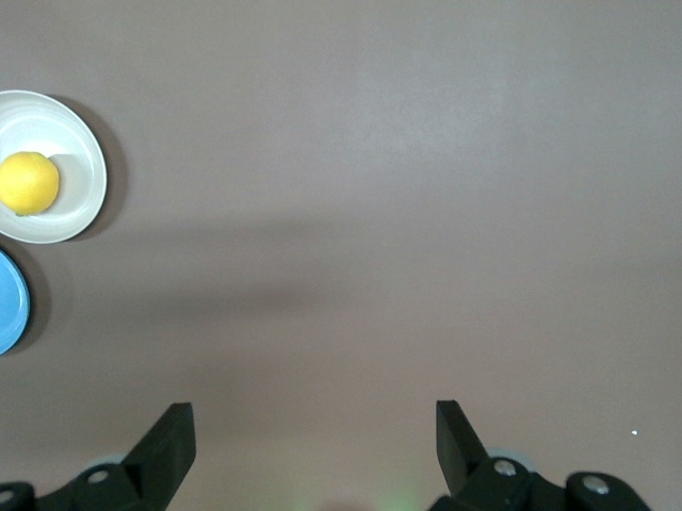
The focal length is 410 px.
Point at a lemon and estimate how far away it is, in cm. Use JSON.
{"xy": [28, 182], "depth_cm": 51.0}
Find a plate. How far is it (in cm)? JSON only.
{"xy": [75, 208], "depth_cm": 56.4}
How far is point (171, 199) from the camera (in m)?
0.57
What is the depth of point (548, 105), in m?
0.55
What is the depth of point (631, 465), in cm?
65.4
